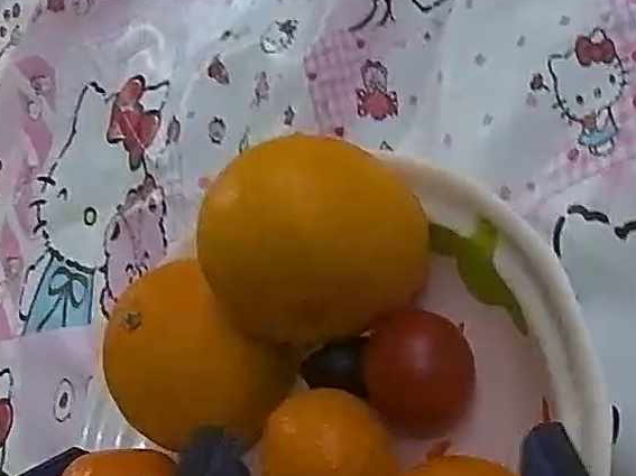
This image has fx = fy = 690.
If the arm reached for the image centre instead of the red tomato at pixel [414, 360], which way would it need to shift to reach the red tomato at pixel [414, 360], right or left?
right
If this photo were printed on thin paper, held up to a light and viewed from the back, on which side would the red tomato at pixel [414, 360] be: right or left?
left
